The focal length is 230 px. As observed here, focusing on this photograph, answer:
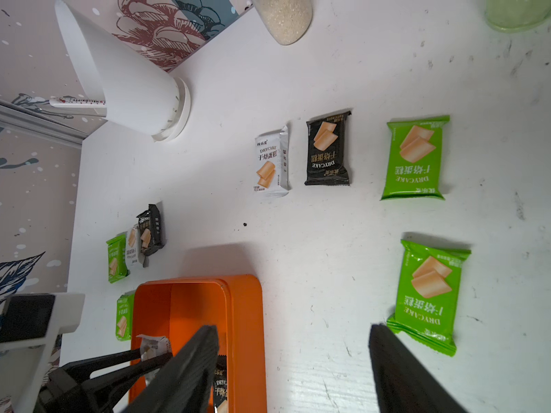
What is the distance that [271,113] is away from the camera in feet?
1.076

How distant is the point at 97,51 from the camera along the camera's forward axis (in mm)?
315

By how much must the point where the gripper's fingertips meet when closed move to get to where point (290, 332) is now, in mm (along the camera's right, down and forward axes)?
(11, 85, 172)

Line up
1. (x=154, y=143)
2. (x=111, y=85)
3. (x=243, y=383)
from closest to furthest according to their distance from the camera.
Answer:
(x=243, y=383), (x=111, y=85), (x=154, y=143)

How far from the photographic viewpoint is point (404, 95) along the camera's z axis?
0.232 metres

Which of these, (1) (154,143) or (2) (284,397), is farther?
(1) (154,143)

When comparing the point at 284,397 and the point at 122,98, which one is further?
the point at 122,98

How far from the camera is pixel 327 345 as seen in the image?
0.242 m

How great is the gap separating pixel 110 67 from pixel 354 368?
0.456 meters

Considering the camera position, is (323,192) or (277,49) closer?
(323,192)

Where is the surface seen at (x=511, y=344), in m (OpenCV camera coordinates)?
(0.180, 0.098, 0.166)

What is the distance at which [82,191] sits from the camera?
648mm

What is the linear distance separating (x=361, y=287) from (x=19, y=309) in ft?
0.896

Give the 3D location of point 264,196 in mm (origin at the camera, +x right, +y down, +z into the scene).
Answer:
(-13, -12, 309)

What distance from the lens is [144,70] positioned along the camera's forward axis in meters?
0.373

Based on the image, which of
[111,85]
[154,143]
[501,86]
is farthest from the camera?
[154,143]

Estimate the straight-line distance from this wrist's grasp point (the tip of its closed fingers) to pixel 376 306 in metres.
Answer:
0.161

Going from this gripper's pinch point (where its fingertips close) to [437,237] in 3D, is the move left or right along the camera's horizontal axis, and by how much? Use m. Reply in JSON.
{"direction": "right", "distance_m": 0.140}

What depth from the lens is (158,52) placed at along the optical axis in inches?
19.80

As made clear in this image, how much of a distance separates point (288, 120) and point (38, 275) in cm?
73.9

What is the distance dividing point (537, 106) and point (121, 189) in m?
0.663

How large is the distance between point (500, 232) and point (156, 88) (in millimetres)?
470

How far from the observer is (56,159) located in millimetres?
686

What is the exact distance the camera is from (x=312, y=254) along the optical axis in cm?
26.5

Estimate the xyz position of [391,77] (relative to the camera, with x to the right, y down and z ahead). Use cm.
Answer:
(12.6, -13.1, 24.2)

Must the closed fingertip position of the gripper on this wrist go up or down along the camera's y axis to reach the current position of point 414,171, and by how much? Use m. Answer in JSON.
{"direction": "up", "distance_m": 0.080}

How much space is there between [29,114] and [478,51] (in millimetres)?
926
